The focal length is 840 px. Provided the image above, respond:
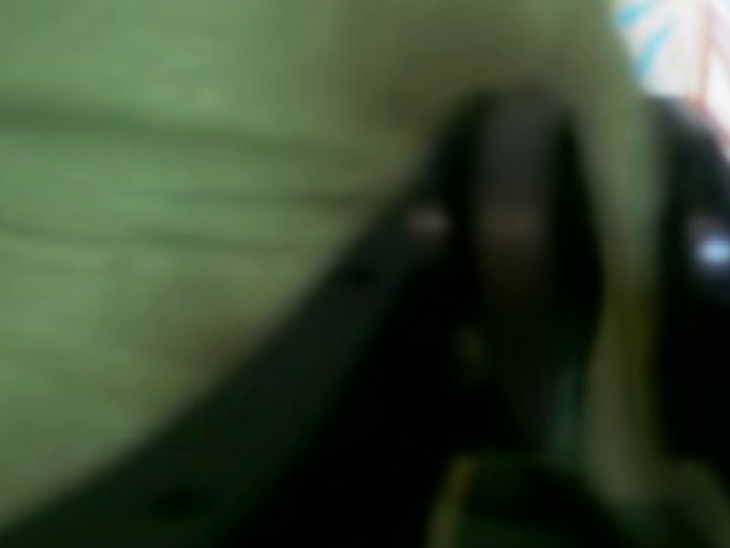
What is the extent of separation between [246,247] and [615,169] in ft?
0.164

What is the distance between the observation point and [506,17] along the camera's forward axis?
0.108 m

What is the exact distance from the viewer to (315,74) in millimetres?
118

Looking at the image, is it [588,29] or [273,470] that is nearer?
[273,470]

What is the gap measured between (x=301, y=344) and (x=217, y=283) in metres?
0.043

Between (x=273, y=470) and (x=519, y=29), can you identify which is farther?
(x=519, y=29)

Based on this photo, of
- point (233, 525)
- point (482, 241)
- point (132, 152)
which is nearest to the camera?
point (233, 525)

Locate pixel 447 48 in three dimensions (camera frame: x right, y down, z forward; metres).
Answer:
(0.011, -0.030, 0.112)

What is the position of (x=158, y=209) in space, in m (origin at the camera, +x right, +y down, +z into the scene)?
(-0.026, -0.009, 0.122)

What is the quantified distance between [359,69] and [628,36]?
0.037m

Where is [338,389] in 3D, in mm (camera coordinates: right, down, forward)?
(-2, 9, 73)

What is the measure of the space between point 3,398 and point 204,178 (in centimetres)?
3.8

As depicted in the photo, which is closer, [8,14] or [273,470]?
[273,470]

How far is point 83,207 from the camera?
12.5 cm

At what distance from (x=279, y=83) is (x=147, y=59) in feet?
0.059

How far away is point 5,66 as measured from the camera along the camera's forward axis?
5.02 inches

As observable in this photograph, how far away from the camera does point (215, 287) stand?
0.120m

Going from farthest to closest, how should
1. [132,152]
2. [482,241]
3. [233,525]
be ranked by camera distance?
[132,152] → [482,241] → [233,525]

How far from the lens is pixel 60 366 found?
0.125 m

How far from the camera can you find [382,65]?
0.116m

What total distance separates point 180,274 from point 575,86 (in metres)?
0.058

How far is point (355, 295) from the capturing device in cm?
8.5

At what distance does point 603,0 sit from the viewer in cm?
10.6
